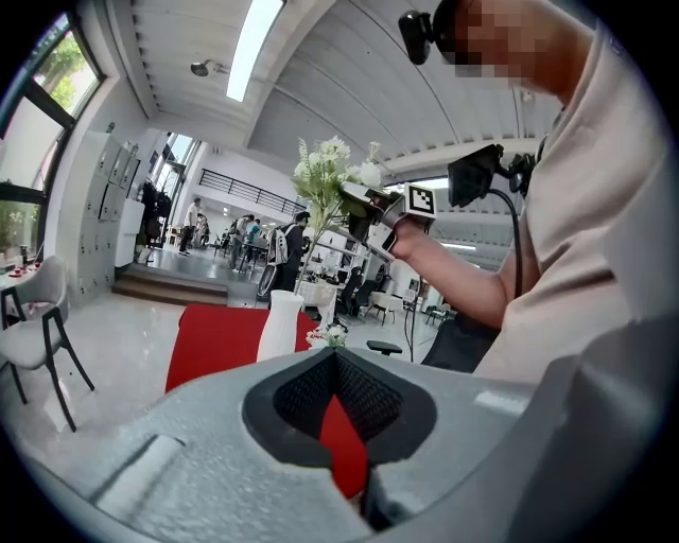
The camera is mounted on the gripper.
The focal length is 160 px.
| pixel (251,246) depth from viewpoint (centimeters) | 378.5 |
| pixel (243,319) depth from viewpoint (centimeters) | 65.3 |
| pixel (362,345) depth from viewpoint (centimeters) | 245.0 |
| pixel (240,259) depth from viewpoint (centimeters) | 392.1 |
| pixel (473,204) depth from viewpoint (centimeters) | 243.9 |
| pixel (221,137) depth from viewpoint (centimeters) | 191.4 |
